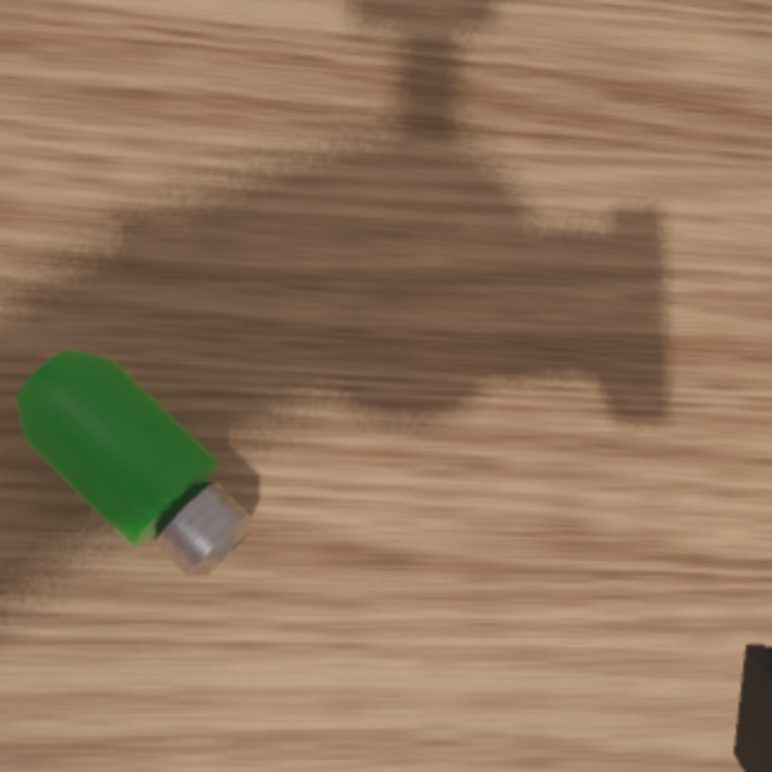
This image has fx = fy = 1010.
Prompt: From the TCP, which is closer: the plug at (130, 461) or point (49, 351)? Use a full sentence.
Response: Looking at the plug at (130, 461) and point (49, 351), the one closer to the robot's fingers is the plug at (130, 461).

